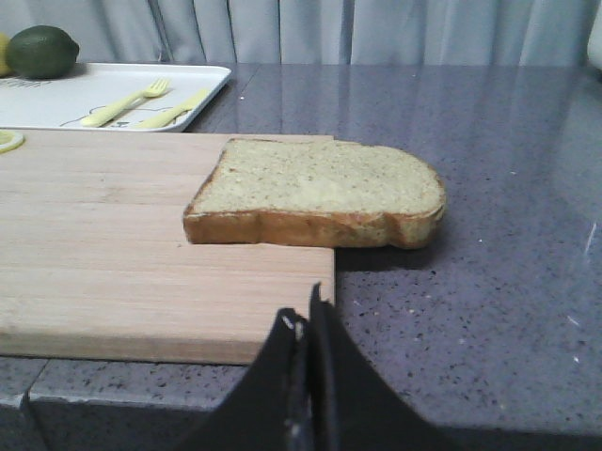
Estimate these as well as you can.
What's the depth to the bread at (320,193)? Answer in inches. 10.4
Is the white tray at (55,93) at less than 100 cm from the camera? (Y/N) Y
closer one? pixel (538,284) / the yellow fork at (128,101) pixel (538,284)
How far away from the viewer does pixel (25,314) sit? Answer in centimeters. 20.4
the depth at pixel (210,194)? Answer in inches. 10.3
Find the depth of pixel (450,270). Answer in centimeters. 25.6
